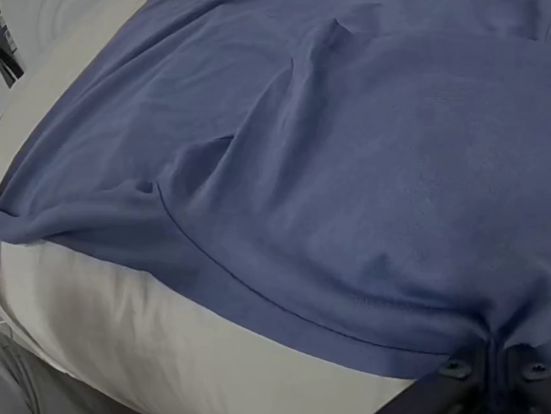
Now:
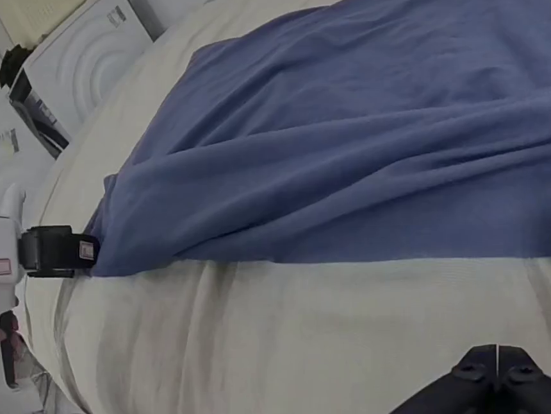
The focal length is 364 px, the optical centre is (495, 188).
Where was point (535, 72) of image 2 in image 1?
[411, 8]
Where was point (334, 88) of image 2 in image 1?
[258, 17]
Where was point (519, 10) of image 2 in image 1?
out of view
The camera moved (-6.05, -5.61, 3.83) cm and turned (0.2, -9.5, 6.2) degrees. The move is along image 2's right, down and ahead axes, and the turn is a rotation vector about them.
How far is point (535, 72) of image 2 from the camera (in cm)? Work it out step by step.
In image 1: (411, 8)
Lens distortion: too large to triangulate
Depth ≈ 21.6 cm
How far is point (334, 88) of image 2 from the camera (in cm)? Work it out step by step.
In image 1: (258, 17)
Lens distortion: too large to triangulate
Depth ≈ 26.1 cm
